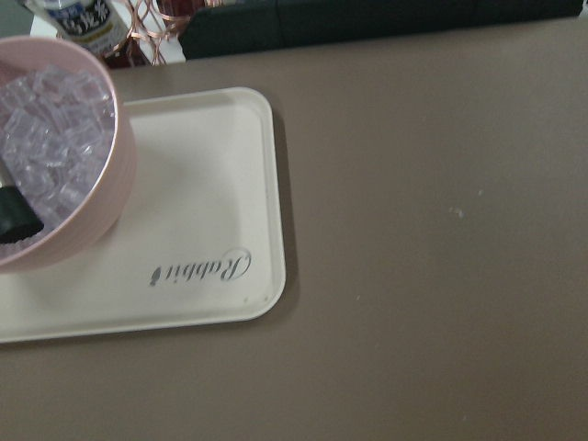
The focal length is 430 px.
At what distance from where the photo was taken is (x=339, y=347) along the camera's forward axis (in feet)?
1.079

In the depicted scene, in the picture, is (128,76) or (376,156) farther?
(128,76)

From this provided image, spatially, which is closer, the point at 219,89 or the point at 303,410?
the point at 303,410

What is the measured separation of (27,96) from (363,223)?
0.297 metres

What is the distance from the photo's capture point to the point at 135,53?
443 millimetres

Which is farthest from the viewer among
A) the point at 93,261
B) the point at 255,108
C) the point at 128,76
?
the point at 128,76

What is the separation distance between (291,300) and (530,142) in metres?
0.246

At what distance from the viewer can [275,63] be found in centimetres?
43.0

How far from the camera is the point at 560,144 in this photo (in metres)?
0.364

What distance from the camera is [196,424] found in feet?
1.058

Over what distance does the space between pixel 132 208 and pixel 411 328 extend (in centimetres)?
25.9

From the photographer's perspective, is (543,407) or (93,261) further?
(93,261)

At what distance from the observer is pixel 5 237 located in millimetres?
296

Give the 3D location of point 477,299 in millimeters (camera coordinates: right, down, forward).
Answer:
(141, 59, 329)

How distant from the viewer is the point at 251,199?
0.375 m

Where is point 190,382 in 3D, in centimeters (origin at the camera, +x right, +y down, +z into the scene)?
(-8.1, 12.4, 33.3)

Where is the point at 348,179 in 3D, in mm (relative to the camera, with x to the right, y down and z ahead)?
(48, -38, 377)

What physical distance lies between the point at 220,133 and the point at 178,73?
95mm

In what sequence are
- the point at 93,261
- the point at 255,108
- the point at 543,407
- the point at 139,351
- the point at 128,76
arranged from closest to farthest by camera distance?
the point at 543,407 → the point at 139,351 → the point at 93,261 → the point at 255,108 → the point at 128,76

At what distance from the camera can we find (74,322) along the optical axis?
1.160 feet

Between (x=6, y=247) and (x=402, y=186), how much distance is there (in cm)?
31.2

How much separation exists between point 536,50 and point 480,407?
12.66 inches

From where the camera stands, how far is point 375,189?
0.371m
